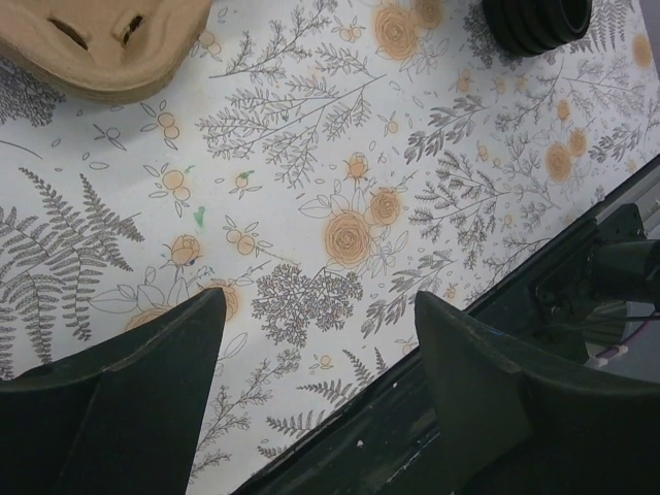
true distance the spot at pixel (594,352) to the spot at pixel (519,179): 21.5 centimeters.
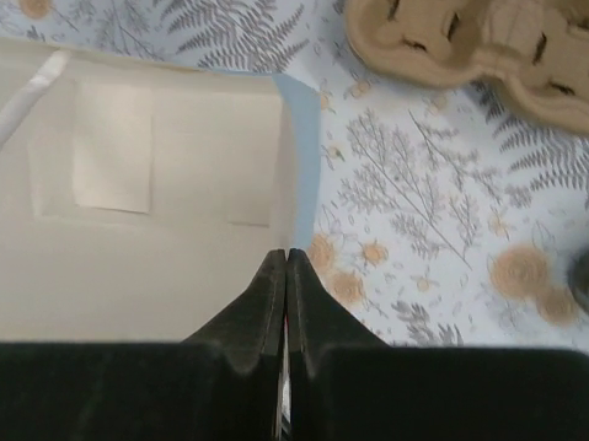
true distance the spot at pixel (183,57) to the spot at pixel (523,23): 25.7 centimeters.
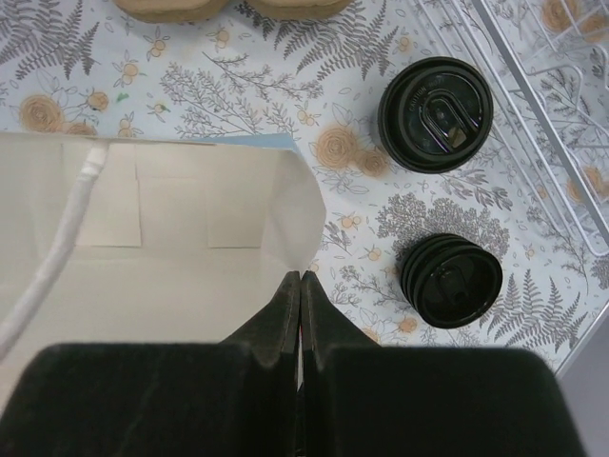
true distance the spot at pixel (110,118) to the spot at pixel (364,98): 25.3 centimeters.
